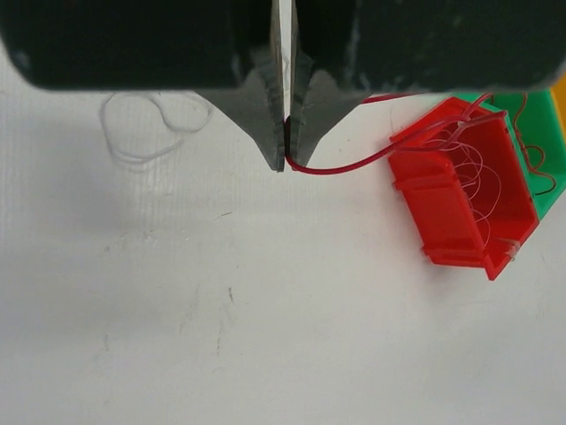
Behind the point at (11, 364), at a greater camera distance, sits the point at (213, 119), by 8 cm.
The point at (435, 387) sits 46 cm from the camera.
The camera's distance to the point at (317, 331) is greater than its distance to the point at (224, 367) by 5 cm.
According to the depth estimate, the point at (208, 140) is 32 cm from the camera.
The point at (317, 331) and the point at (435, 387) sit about 20 cm from each other.
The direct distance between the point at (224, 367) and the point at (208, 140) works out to 19 cm.
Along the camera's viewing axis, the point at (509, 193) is 45 cm out.
